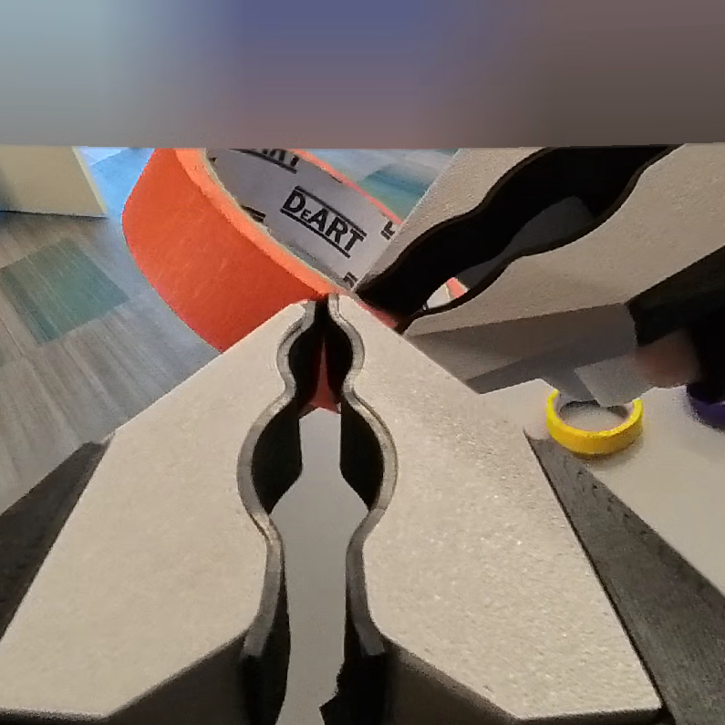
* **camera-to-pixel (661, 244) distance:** 0.14 m
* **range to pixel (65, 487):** 0.09 m
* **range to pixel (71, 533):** 0.08 m
